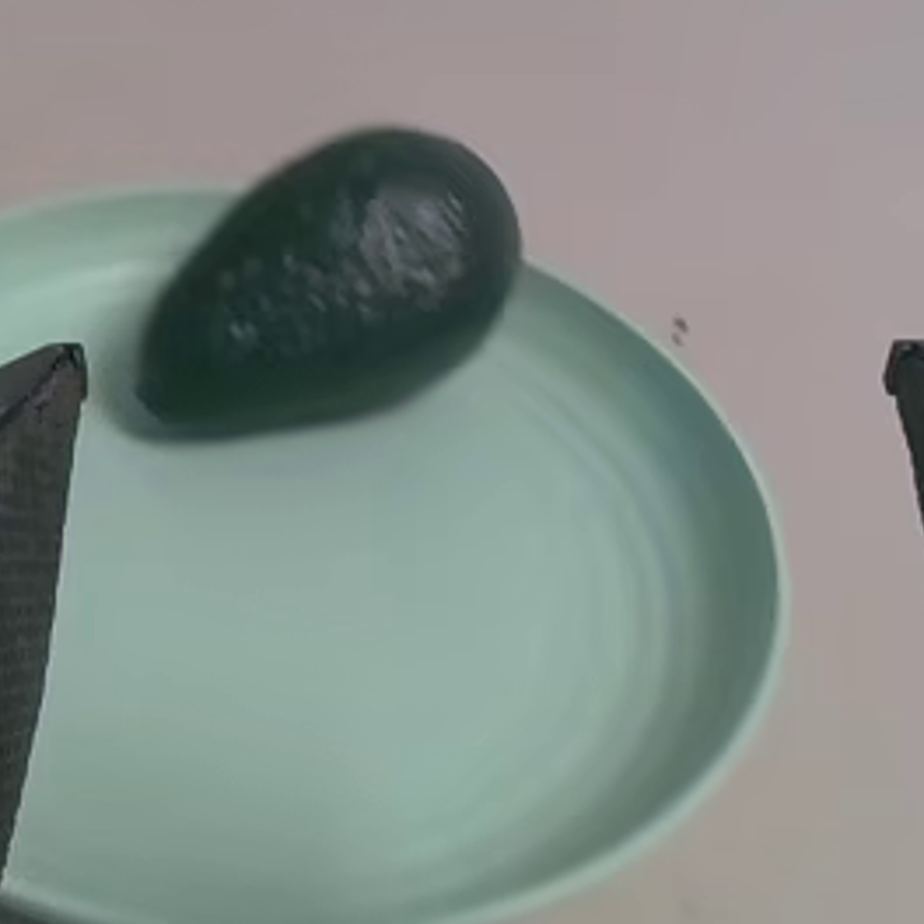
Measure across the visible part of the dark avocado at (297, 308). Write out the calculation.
Physical size: about 8.2 cm
Edge pixels: (138, 397), (505, 193)
Size in the image = sqrt((505 - 138)^2 + (397 - 193)^2) = 420 px
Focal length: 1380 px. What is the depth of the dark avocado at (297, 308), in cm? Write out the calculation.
Distance from the camera = focal length * physical size / size in the image = 1380 * 8.2 / 420 = 26.9 cm
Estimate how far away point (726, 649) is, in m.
0.241
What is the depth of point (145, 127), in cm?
37.2
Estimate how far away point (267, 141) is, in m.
0.376
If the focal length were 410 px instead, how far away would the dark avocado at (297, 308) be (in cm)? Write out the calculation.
Distance from the camera = focal length * physical size / size in the image = 410 * 8.2 / 420 = 8.0 cm
